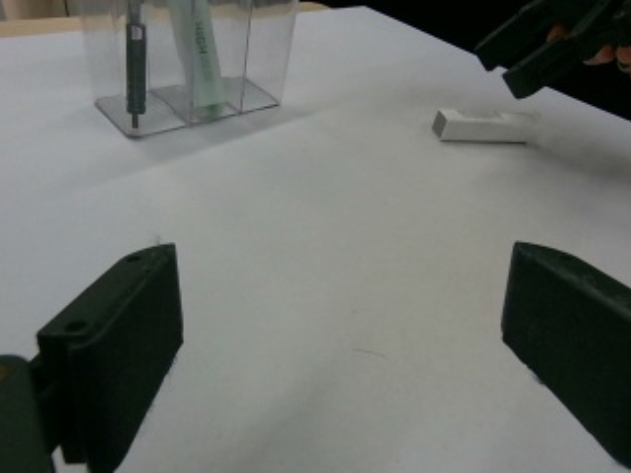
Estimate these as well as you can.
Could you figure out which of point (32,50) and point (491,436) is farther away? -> Point (32,50)
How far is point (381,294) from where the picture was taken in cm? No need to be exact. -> 21 cm
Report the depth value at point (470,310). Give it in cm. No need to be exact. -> 21 cm
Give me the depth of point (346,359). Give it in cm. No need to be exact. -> 18 cm
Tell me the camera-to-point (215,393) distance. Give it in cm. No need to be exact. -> 16 cm
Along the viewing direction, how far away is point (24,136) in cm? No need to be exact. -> 25 cm
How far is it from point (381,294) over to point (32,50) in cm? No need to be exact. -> 33 cm
